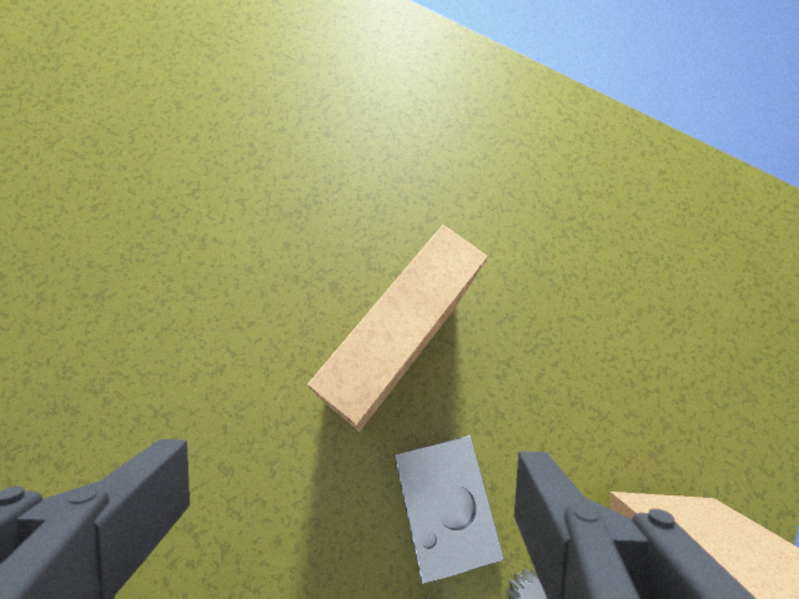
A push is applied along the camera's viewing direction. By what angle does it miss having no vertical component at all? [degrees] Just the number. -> 71
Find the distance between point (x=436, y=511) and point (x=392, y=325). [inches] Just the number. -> 6.7
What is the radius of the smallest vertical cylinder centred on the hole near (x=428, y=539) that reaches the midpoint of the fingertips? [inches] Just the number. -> 3.1
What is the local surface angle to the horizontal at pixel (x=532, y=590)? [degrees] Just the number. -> 0
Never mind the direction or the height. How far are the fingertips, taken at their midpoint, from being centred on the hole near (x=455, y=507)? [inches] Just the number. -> 3.2
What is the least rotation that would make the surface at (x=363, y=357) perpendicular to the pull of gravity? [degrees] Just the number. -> 0
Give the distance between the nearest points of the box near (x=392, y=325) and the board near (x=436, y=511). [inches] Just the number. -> 1.3
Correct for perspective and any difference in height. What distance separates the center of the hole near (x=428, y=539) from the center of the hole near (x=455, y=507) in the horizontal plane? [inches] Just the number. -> 1.2
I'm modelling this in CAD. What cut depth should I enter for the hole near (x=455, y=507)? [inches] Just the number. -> 0.4
